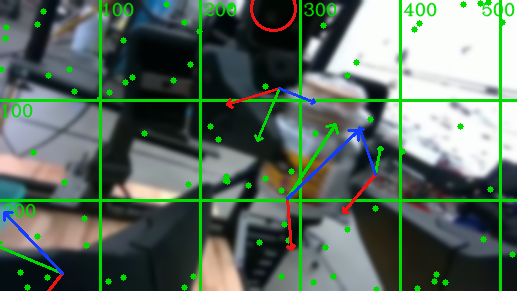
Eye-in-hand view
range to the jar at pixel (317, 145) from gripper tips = 2.4 cm
